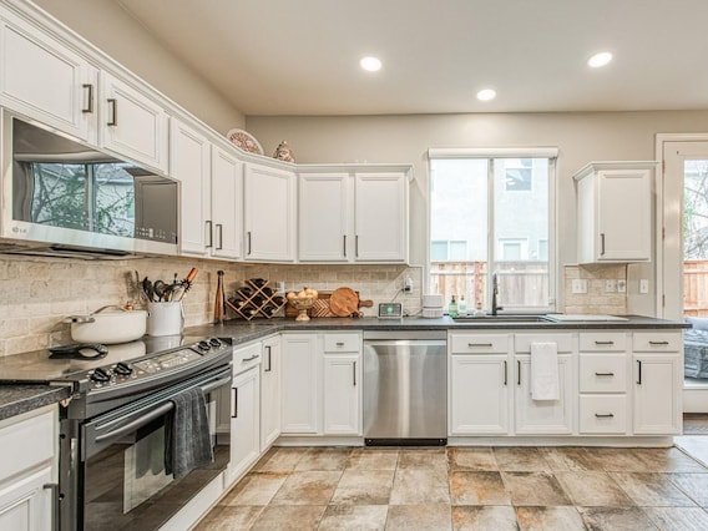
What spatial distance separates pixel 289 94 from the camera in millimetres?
3626

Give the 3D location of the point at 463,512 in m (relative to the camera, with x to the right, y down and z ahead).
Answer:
(0.59, 1.34, 2.32)

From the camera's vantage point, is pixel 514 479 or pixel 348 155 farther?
pixel 348 155

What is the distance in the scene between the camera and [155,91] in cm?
223

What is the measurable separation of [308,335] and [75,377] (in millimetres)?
1918

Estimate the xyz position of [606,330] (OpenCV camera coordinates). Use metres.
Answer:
(1.87, 0.48, 3.16)

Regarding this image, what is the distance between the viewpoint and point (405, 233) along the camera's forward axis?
366 cm

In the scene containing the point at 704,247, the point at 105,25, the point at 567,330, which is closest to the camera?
the point at 105,25

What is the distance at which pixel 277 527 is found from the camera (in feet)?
7.27

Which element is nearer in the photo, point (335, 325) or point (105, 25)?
point (105, 25)

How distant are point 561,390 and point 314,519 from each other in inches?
78.6

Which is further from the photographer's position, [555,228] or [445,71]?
[555,228]

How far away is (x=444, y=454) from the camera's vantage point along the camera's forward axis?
3.10m

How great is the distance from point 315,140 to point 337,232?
101 cm

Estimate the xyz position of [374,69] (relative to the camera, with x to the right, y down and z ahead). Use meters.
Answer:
(0.15, -1.45, 3.16)

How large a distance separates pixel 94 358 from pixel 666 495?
3.10 meters

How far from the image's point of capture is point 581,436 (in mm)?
3189

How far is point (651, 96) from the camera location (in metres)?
3.60

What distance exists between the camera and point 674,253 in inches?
152

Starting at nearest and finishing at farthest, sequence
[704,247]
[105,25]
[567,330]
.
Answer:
[105,25] < [567,330] < [704,247]

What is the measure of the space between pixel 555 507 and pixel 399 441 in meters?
1.16

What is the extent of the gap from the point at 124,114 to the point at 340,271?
2.30 m

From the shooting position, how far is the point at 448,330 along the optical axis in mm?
3216
